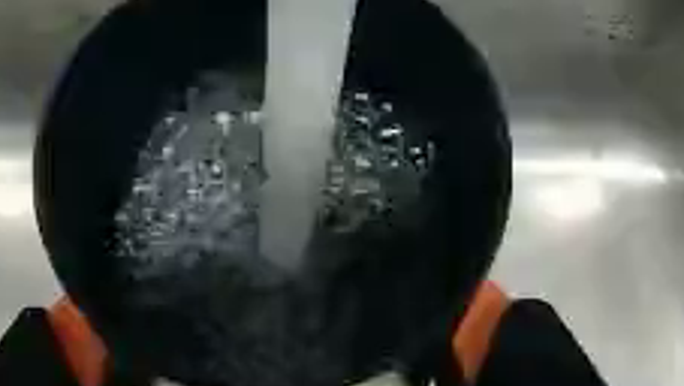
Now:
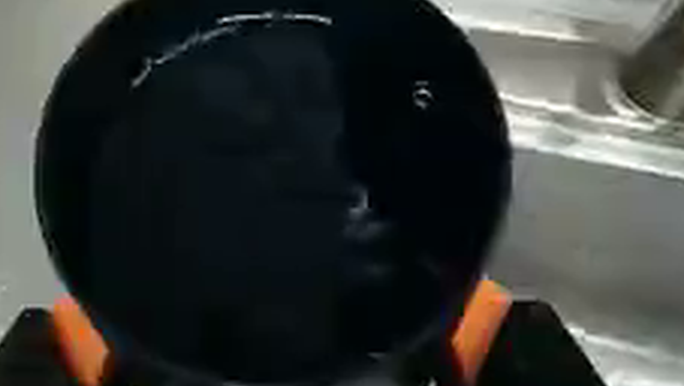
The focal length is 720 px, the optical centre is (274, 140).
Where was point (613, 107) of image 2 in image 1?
out of view
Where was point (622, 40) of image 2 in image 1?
out of view
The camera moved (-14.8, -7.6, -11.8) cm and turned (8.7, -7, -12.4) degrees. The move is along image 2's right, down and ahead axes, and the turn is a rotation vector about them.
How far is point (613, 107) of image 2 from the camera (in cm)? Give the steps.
Same point in image 1: out of view, so can't triangulate
Estimated depth ≈ 41.8 cm
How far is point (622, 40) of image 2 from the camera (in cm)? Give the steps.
Same point in image 1: out of view, so can't triangulate
Estimated depth ≈ 45.5 cm
